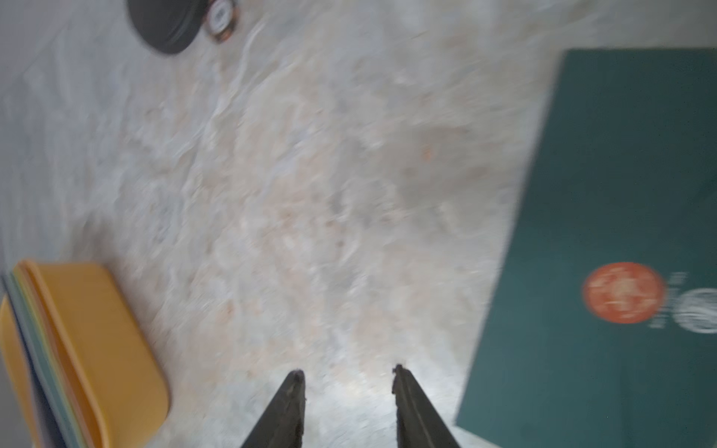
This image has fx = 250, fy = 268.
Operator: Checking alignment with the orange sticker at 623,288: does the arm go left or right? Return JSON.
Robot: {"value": "right"}
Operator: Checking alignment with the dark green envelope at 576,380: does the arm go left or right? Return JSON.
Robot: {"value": "right"}
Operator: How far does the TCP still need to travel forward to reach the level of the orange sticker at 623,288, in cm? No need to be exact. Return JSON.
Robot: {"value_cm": 5}
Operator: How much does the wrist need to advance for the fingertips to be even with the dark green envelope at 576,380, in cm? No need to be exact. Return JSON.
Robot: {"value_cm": 3}
